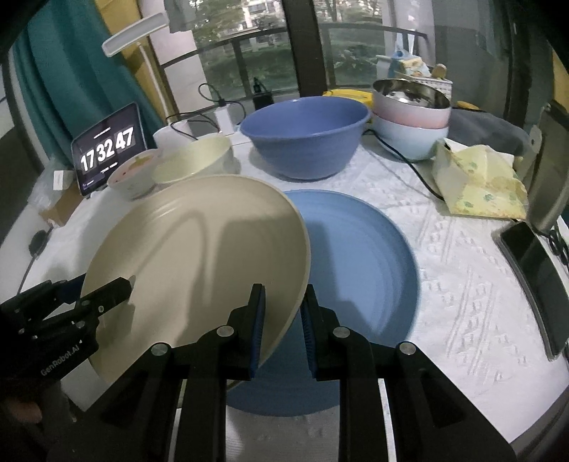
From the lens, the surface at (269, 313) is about twelve centimetres away.
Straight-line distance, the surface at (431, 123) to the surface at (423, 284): nineteen centimetres.
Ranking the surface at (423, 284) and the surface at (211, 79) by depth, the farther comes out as the surface at (211, 79).
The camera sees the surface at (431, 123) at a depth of twenty centimetres.
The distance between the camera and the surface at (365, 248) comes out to eighteen centimetres.
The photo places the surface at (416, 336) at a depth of thirteen centimetres.
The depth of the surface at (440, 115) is eighteen centimetres.
